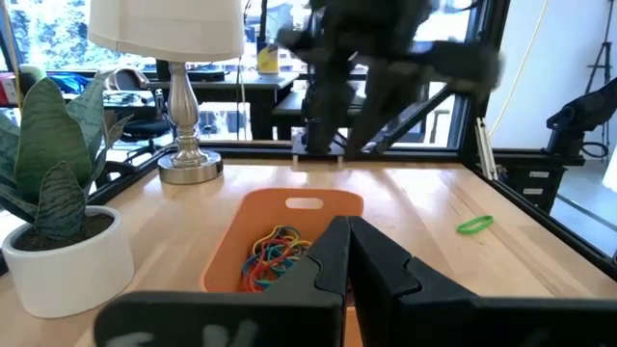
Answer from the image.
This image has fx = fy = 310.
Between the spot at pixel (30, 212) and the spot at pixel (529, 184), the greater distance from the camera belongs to the spot at pixel (529, 184).
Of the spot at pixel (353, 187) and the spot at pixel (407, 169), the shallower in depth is the spot at pixel (353, 187).
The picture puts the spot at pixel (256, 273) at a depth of 0.323 meters.
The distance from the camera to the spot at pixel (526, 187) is 0.691 meters.
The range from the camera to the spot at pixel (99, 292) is 0.313 meters.
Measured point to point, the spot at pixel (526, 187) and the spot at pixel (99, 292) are 0.797 meters apart.
